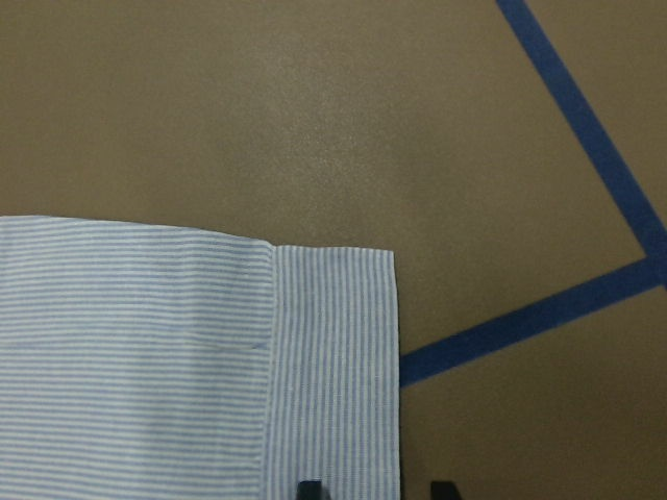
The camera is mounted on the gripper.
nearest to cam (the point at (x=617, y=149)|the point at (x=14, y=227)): point at (x=617, y=149)
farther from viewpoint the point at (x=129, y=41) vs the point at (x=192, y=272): point at (x=129, y=41)
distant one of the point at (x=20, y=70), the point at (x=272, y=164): point at (x=20, y=70)
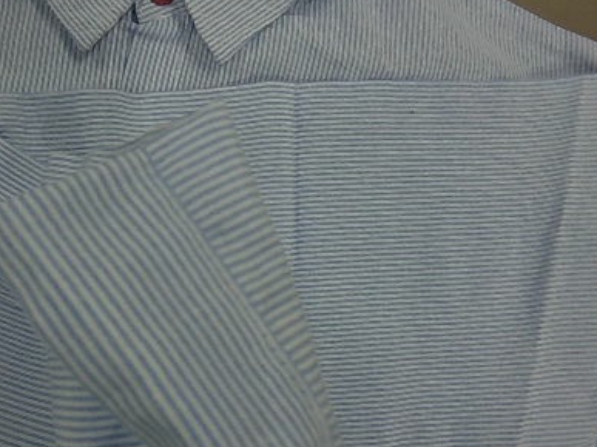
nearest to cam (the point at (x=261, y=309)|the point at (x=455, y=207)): point at (x=261, y=309)
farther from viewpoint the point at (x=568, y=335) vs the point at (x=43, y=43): point at (x=568, y=335)
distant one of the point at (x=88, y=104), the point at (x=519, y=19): point at (x=519, y=19)
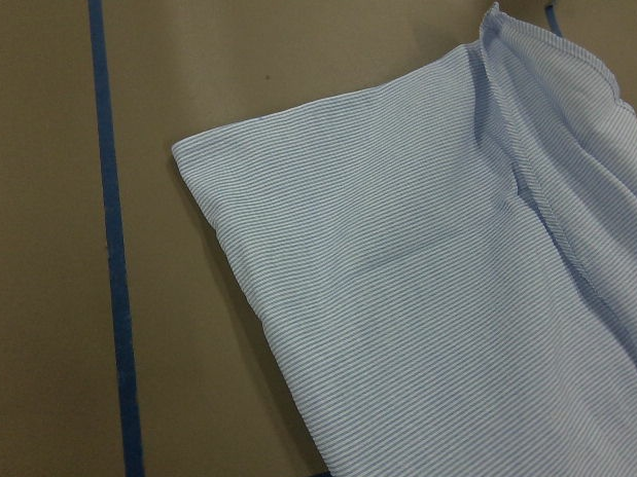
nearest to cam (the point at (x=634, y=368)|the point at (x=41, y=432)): point at (x=41, y=432)
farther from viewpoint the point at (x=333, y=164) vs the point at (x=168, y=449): point at (x=333, y=164)
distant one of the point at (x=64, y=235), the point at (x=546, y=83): point at (x=546, y=83)
